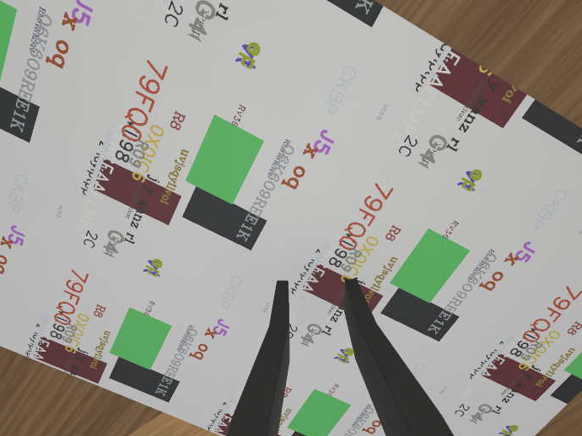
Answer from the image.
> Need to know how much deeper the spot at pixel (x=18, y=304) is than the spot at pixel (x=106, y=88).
about 3.4 cm
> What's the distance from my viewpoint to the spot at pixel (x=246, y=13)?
about 13.5 cm
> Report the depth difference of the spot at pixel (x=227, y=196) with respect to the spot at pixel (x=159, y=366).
about -3.1 cm
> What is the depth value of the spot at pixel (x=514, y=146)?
about 14.8 cm
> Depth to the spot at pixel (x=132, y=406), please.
about 19.9 cm
